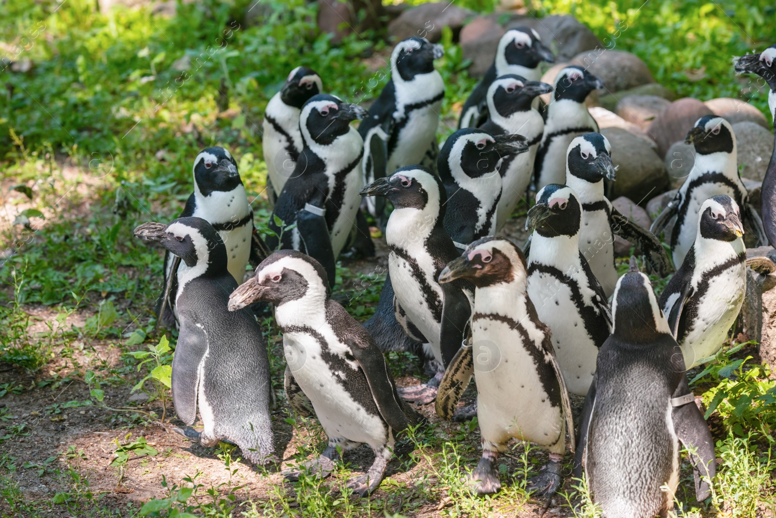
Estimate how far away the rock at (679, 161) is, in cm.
1176.6
